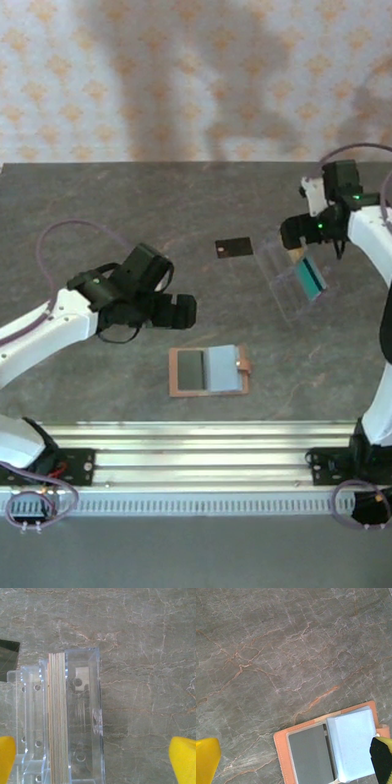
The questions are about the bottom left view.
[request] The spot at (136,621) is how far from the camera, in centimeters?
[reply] 21.1cm
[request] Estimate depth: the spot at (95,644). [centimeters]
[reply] 20.6cm
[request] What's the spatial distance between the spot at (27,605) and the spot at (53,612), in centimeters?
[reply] 3.5cm
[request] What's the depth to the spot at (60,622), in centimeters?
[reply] 20.6cm
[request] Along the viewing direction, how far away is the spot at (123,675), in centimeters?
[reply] 20.5cm
